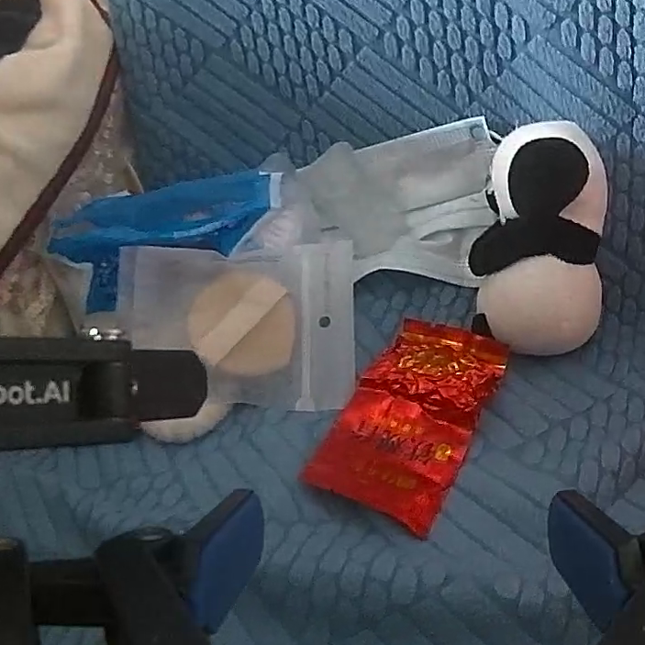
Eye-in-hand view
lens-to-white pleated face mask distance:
38.0 cm.
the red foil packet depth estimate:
28.6 cm.
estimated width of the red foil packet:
5.7 cm.
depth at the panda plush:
29.7 cm.
